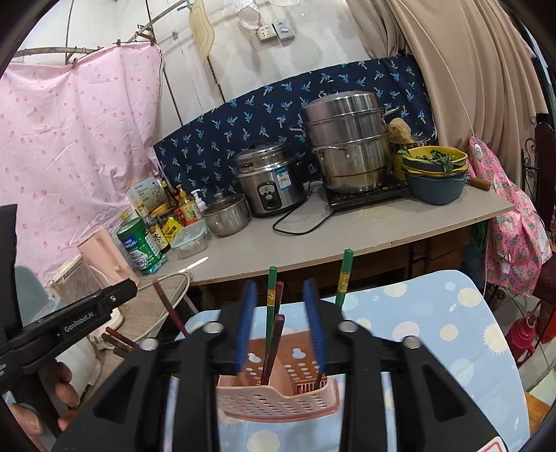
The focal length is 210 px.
How far away does the point at (433, 283) sit from the point where this was shot?

Approx. 0.343 m.

what's the real distance the point at (402, 313) to the pink basket at pixel (278, 400)

Approx. 0.264 m.

what is distance of the point at (334, 359) to the camera

Approx. 0.064 m.

Compare the depth of the pink basket at pixel (278, 400) and the point at (224, 346); which is closer to the camera?

The point at (224, 346).

Quick one: the point at (302, 248) nearer the lens than the point at (368, 306)? Write 1 for yes and 0 for no.

0

Depth reading at the point at (352, 309)?

Approx. 0.378 m.

